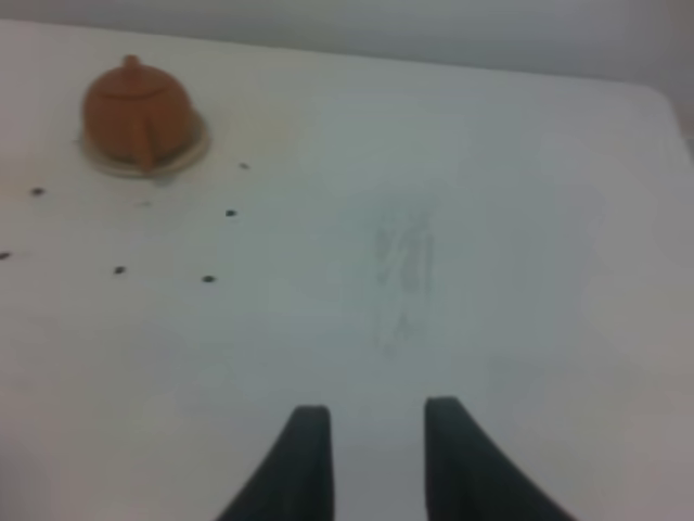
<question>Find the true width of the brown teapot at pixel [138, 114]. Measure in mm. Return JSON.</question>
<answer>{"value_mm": 86}</answer>
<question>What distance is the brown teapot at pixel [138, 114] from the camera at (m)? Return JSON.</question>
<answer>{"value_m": 0.521}</answer>
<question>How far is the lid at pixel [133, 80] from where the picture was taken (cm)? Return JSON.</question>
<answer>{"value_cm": 52.7}</answer>
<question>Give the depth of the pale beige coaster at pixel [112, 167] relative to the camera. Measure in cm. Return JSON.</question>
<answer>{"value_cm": 53.7}</answer>
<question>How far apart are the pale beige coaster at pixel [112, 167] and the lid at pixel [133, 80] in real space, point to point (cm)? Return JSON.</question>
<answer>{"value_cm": 7.2}</answer>
